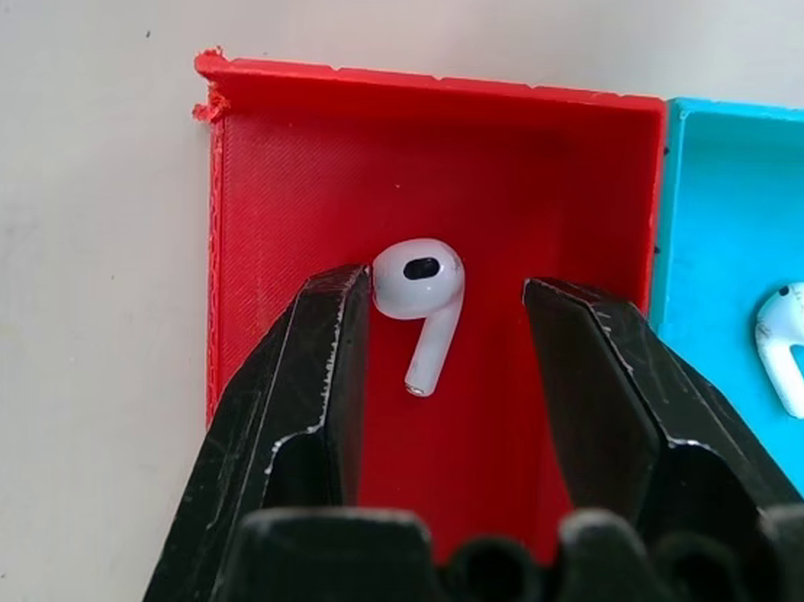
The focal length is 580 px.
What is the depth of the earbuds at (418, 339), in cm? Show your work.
Physical span ≈ 3.0 cm
Endpoints: (418, 238), (418, 396)
Span in pixels = 396 - 238 = 158 px
Distance = focal length * physical span / span in pixels = 580 * 3.0 / 158 = 11.0 cm
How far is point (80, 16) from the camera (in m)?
0.10
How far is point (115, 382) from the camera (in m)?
0.11
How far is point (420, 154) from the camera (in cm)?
11.2
